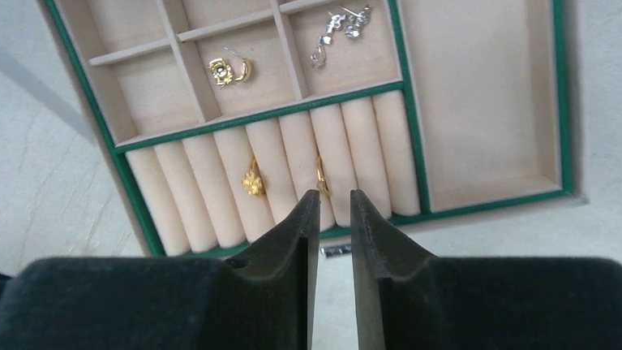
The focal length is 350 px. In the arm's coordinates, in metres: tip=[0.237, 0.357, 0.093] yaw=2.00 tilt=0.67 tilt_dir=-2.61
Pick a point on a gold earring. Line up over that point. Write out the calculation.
Gold earring: pixel (229, 71)
Spot straight below the gripper: (338, 180)
Gap right in the image ≈ -0.055 m
Gap up in the image ≈ 0.051 m
Image right, in the arm's axes = (cos(yaw), sin(yaw)) = (cos(2.00), sin(2.00)) = (-0.416, 0.909)
Image up, in the arm's axes = (-sin(yaw), cos(yaw)) = (-0.909, -0.416)
Move = gap right · image right + gap up · image up = -0.055 · (-0.416, 0.909) + 0.051 · (-0.909, -0.416) = (-0.023, -0.071) m
Goal = tip + move = (0.237, 0.357) + (-0.023, -0.071) = (0.214, 0.286) m
Distance to move = √((-0.023)² + (-0.071)²) = 0.075 m
Lined up before moving (within 0.02 m)? 0.075 ≥ 0.02, so no
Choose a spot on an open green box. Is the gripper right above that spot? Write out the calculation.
Open green box: pixel (558, 82)
Spot straight below the gripper: (338, 180)
Gap right in the image ≈ 0.095 m
Gap up in the image ≈ 0.048 m
Image right, in the arm's axes = (cos(yaw), sin(yaw)) = (cos(2.00), sin(2.00)) = (-0.416, 0.909)
Image up, in the arm's axes = (-sin(yaw), cos(yaw)) = (-0.909, -0.416)
Move = gap right · image right + gap up · image up = 0.095 · (-0.416, 0.909) + 0.048 · (-0.909, -0.416) = (-0.083, 0.066) m
Goal = tip + move = (0.237, 0.357) + (-0.083, 0.066) = (0.154, 0.423) m
Distance to move = √((-0.083)² + 0.066²) = 0.106 m
Lined up (within 0.02 m)? 0.106 ≥ 0.02, so no
